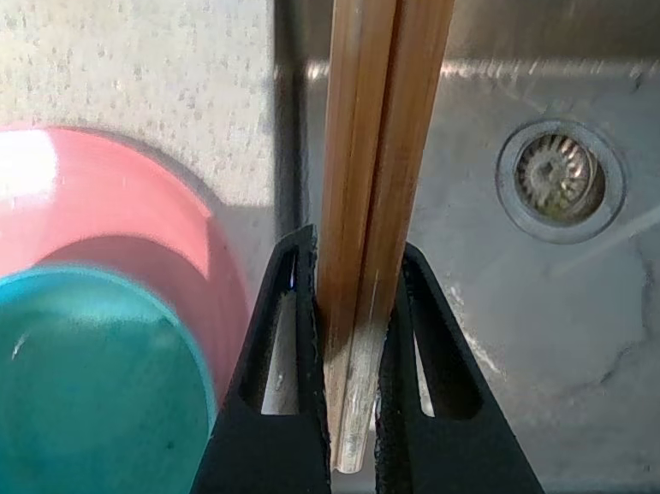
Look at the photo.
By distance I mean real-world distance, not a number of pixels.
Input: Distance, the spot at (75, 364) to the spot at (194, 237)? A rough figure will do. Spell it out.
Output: Eight centimetres.
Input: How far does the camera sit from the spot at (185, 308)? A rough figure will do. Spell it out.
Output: Twenty-five centimetres.
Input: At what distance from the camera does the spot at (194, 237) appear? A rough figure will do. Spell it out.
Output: Twenty-five centimetres.
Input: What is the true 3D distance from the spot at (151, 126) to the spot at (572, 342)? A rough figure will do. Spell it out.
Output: Thirty-eight centimetres.
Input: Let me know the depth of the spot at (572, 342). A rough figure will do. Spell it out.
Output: Forty-seven centimetres.
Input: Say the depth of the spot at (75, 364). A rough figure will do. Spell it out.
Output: Twenty-three centimetres.
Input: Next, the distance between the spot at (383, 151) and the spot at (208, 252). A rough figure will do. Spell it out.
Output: Seventeen centimetres.
